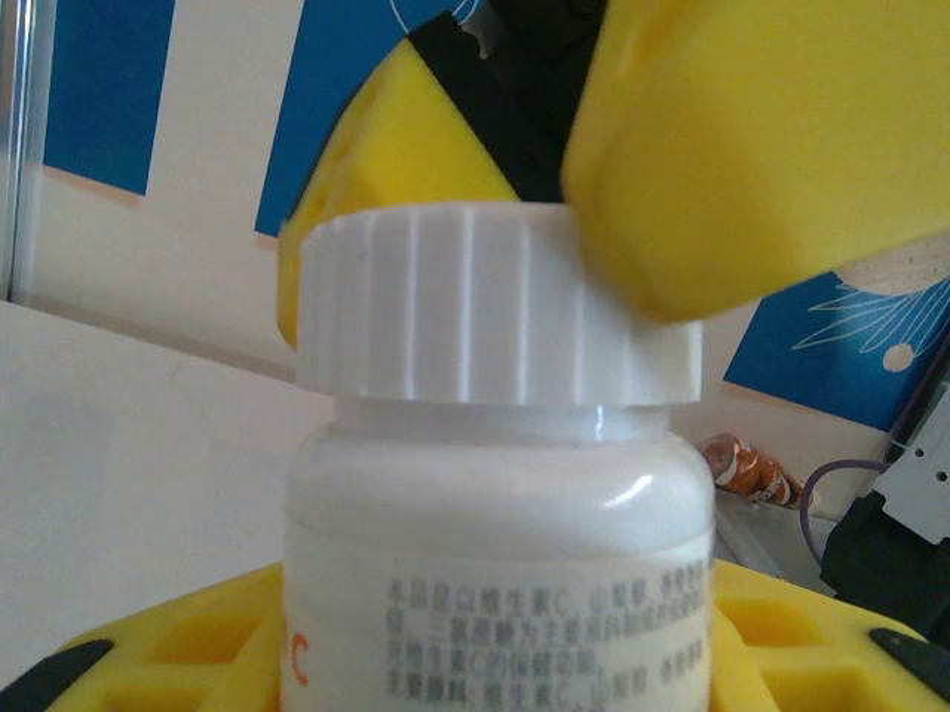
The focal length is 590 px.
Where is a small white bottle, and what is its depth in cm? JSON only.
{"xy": [499, 511], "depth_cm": 4.8}
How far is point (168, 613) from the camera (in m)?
0.067
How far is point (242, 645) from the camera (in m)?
0.068
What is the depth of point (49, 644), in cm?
26.9
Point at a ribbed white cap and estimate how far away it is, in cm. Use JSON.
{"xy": [440, 303], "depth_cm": 5.0}
